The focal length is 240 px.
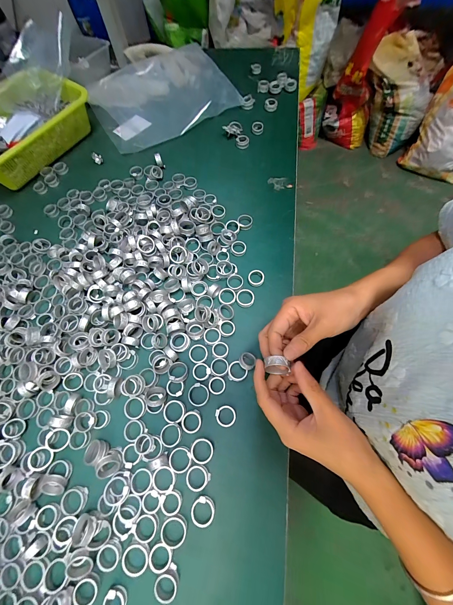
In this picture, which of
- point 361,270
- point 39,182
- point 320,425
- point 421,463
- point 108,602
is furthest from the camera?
point 361,270

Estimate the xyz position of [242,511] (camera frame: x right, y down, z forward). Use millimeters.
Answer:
(18, 239, 280)

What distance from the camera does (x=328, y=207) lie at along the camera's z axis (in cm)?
141.0

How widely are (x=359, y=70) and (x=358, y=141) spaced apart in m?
0.380

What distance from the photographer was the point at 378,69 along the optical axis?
123.9 centimetres

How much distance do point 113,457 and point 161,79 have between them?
0.800 metres

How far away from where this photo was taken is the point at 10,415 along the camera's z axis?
1.056ft

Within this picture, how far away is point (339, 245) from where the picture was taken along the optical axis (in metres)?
1.312

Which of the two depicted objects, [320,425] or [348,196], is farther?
[348,196]

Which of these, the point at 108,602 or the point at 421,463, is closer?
the point at 421,463

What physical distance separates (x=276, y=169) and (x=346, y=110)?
1.373 metres

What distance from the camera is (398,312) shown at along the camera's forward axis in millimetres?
210

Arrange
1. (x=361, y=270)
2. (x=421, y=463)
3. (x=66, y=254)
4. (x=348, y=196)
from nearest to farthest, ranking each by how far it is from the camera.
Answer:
1. (x=421, y=463)
2. (x=66, y=254)
3. (x=361, y=270)
4. (x=348, y=196)

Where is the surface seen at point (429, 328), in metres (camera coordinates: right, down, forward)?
(0.154, 0.020, 0.186)

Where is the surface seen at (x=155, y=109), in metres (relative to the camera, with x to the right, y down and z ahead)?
(-0.160, -0.432, 0.548)

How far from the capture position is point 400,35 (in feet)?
3.982

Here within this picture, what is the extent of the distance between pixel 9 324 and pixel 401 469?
496 millimetres

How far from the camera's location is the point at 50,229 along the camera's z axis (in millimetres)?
458

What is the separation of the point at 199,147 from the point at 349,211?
3.880 ft

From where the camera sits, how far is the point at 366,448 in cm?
21.8

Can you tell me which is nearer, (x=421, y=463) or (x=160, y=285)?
(x=421, y=463)

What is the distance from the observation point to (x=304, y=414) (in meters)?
0.264

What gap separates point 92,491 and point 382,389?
344 mm
